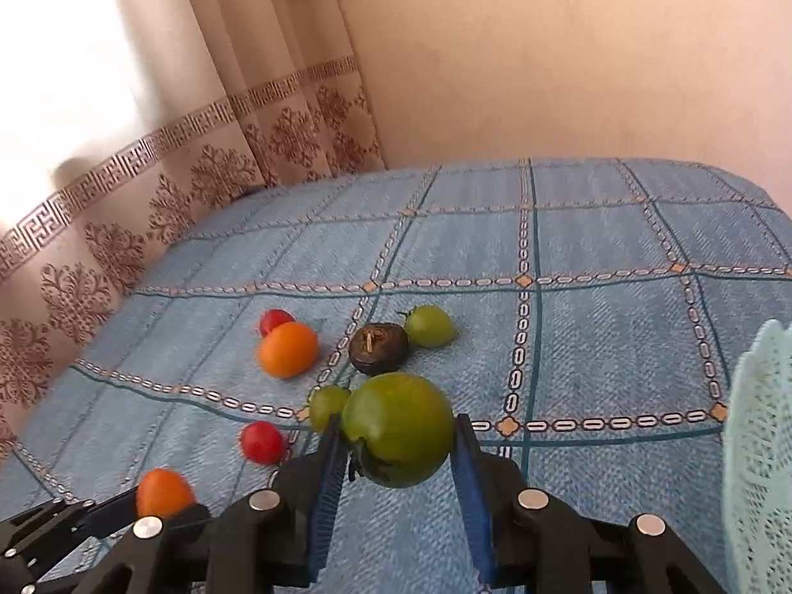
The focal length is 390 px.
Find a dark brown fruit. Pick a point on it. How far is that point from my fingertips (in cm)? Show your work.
Where the fingertips would meet: pixel (398, 437), depth ≈ 12.9 cm
Dark brown fruit: pixel (379, 349), depth ≈ 24.5 cm
Ahead = object depth - fingertip depth = 24.5 - 12.9 = 11.6 cm
Right of the fingertips ≈ -1.0 cm
Down from the fingertips ≈ -2.4 cm
Total distance = √(ahead² + right² + down²) = √(11.6² + (-1.0)² + (-2.4)²) = 11.9 cm
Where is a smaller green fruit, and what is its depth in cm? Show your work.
Pixel: (326, 401)
Opposite edges: (309, 421), (341, 387)
Apparent size = √((341 - 309)² + (421 - 387)²) = 47 px
Physical size ≈ 2.8 cm
Depth = focal length · physical size / apparent size = 390 · 2.8 / 47 = 23.2 cm
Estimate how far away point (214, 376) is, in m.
0.283
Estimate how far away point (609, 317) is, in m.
0.233
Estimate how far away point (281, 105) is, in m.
0.714
